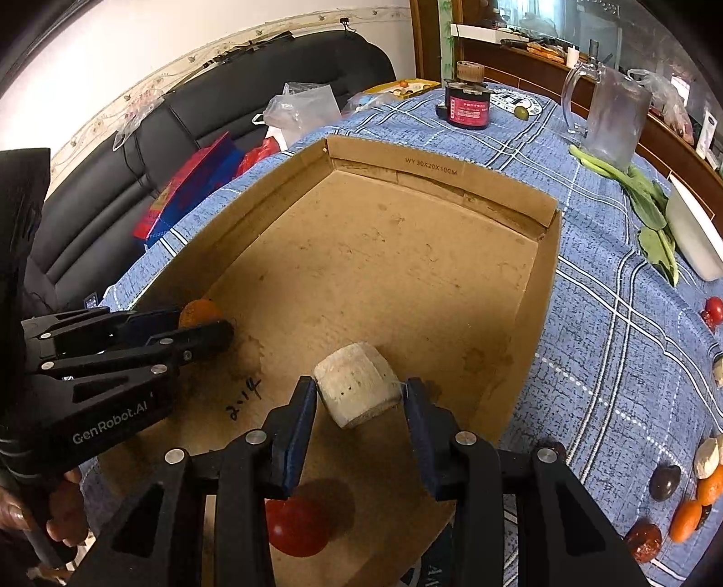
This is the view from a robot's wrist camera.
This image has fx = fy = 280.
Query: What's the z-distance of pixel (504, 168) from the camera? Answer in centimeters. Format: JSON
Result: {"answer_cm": 23.2}
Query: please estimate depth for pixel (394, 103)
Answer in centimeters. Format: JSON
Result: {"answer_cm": 32.5}
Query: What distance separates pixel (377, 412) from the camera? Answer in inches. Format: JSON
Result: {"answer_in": 4.3}
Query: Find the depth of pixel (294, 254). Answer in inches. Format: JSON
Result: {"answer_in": 7.6}
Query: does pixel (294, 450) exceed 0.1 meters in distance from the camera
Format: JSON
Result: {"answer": false}
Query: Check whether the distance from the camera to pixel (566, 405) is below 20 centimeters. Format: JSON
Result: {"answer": true}
